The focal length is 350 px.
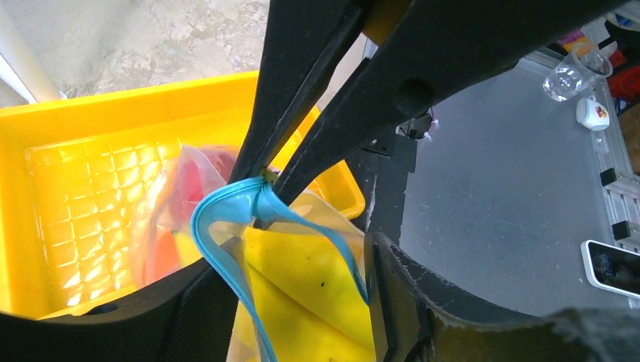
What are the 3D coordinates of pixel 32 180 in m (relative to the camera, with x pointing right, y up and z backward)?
(-0.338, 0.001, -0.410)

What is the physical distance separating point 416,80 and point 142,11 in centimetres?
64.5

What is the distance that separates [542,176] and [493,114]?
14.5cm

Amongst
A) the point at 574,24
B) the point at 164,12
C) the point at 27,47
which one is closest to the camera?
the point at 574,24

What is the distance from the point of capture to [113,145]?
45.5 cm

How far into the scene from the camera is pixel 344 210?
45.0cm

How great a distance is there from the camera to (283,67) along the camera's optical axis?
0.082 m

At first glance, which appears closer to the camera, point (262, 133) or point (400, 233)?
point (262, 133)

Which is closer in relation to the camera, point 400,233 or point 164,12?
point 400,233

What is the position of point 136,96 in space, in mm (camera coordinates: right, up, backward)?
(-226, 104, -429)

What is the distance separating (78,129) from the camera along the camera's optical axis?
1.421ft

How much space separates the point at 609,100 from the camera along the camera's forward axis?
76.8 centimetres

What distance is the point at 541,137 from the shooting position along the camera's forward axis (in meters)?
0.658

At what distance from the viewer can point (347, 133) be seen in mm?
87

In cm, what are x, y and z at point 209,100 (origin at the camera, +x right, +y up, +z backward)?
(-15.6, 11.3, -49.0)

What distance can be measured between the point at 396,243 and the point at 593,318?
46.4cm

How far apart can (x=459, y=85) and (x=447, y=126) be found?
1.926 feet

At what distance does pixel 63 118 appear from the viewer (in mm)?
411

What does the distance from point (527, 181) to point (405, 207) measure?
0.254m

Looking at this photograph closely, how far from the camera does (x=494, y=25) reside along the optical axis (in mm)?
53

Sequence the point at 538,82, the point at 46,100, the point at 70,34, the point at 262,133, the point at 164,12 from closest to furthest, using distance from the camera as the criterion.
1. the point at 262,133
2. the point at 46,100
3. the point at 70,34
4. the point at 164,12
5. the point at 538,82

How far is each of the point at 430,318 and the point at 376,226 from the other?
0.425 m

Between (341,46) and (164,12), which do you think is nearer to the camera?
(341,46)
